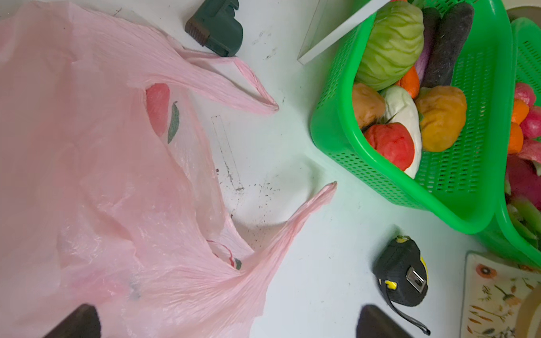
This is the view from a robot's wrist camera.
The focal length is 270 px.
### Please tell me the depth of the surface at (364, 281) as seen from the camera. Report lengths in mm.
382 mm

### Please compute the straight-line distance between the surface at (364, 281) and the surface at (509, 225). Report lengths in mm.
202 mm

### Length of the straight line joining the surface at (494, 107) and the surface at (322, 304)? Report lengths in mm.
355 mm

